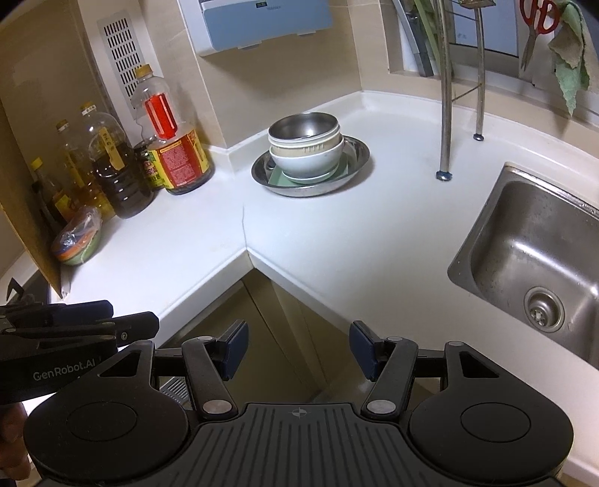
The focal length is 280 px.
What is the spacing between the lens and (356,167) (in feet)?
1.461

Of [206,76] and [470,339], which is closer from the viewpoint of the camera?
[470,339]

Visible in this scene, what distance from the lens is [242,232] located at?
1.377 ft

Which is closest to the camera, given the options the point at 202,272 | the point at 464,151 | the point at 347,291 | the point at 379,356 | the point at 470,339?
the point at 379,356

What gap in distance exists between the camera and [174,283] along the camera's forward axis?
1.221 feet

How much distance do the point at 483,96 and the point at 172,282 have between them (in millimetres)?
705

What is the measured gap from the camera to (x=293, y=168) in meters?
0.426

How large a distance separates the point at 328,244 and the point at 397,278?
0.102 m

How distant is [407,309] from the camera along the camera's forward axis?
27.4 centimetres

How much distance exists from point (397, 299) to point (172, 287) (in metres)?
0.294

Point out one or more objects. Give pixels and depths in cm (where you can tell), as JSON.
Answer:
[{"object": "pale green square plate", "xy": [277, 175]}, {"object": "steel sink", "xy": [534, 269], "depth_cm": 46.0}, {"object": "cream ribbed bowl", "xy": [303, 144], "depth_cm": 38.8}, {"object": "wide steel plate", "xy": [355, 165], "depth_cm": 45.2}, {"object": "plastic-wrapped bowl", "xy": [76, 241], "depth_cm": 42.6}]

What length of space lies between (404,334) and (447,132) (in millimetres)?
319

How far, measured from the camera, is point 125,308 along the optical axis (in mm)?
357

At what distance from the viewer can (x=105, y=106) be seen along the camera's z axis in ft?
1.542

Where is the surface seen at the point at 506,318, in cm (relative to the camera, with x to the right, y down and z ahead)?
(22.3, 6.3, 23.5)

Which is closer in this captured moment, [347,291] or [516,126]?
[347,291]

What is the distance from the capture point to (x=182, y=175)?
0.525m

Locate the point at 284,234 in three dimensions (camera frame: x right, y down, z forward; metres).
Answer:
(-0.019, -0.035, 0.393)
